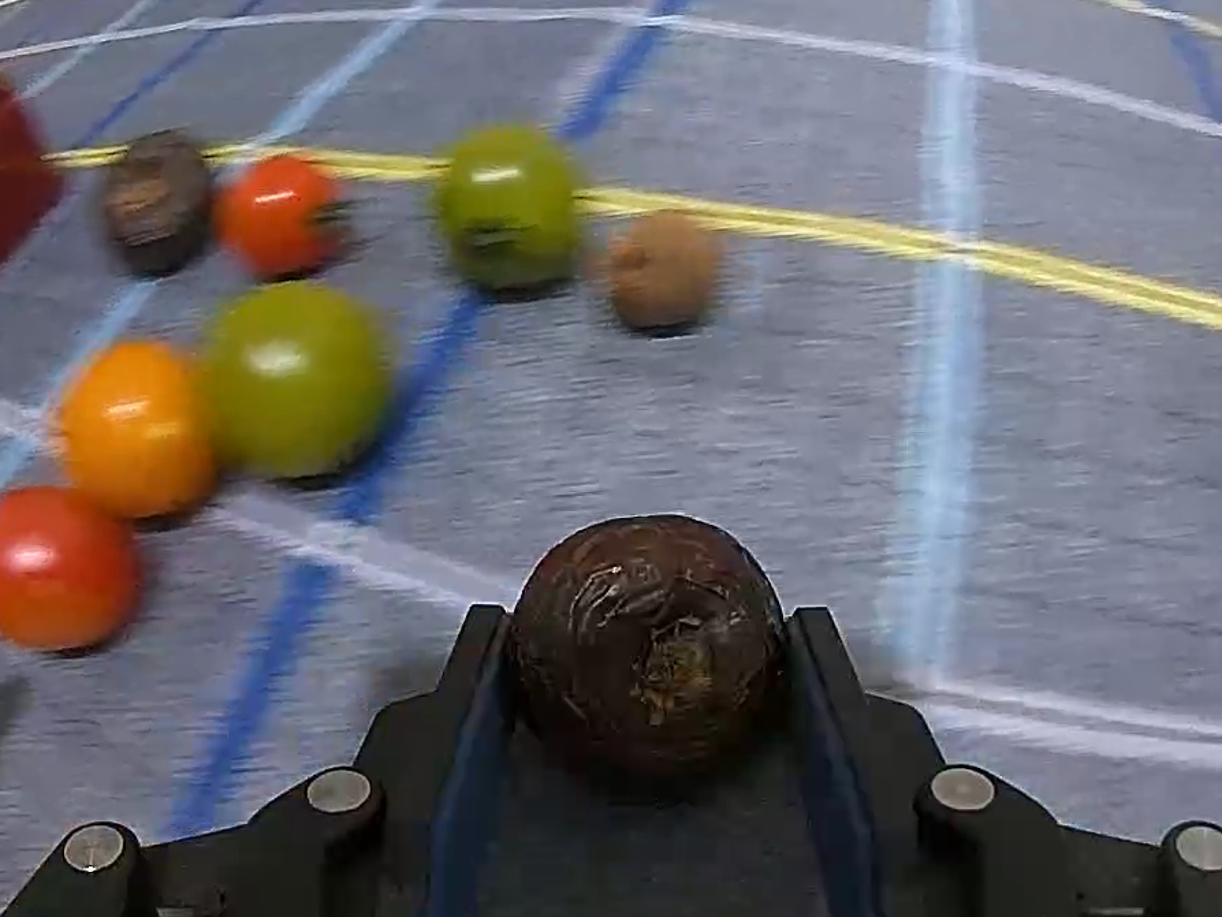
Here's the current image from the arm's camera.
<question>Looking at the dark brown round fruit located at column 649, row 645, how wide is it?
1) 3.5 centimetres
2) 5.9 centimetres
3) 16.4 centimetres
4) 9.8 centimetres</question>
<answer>1) 3.5 centimetres</answer>
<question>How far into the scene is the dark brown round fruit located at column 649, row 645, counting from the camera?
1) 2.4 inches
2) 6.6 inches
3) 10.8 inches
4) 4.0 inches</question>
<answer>4) 4.0 inches</answer>
